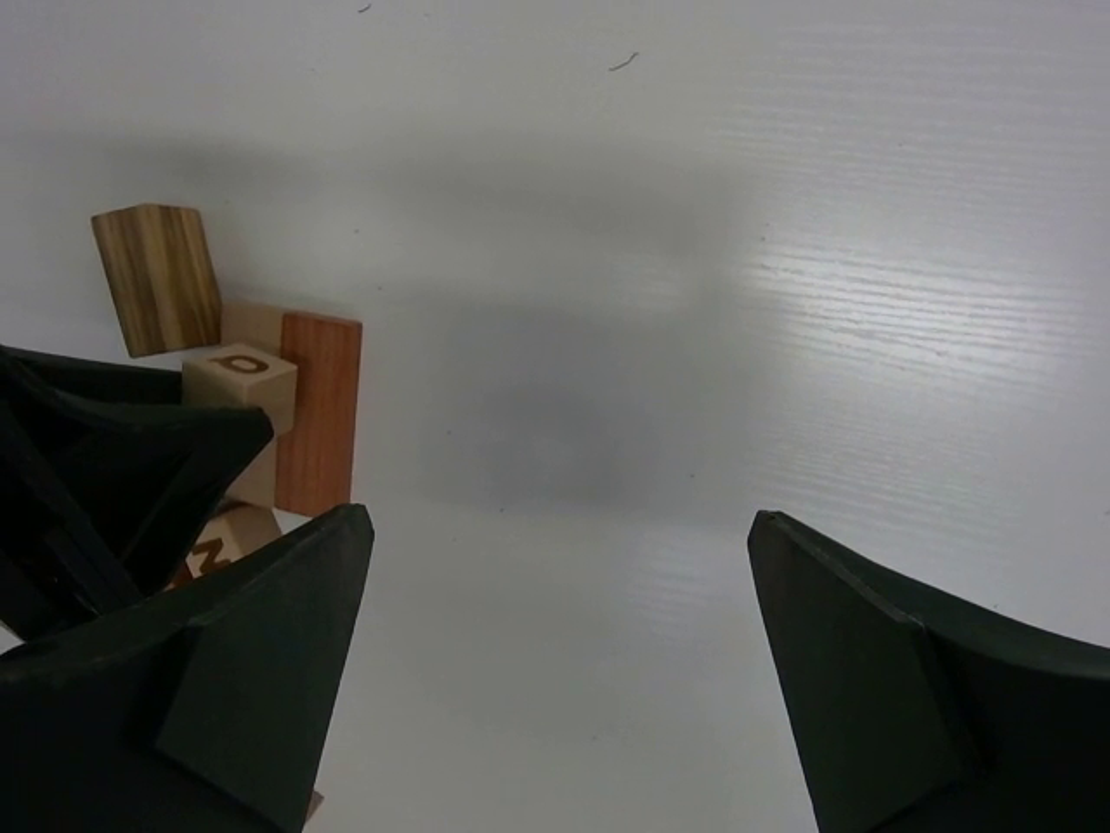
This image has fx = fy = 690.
To move the striped brown block at pixel x=155, y=276 onto the spot where the reddish bar at pixel x=321, y=415 is, which way and how far in camera left/right, up/down and forward/back?
63 millimetres right, 57 millimetres down and 16 millimetres forward
How do I get the striped brown block at pixel x=155, y=276 to the location of the pale lettered cube at pixel x=243, y=379? Answer in camera directions: left/right, up/down, forward/back.
50 millimetres right, 44 millimetres down and 27 millimetres back
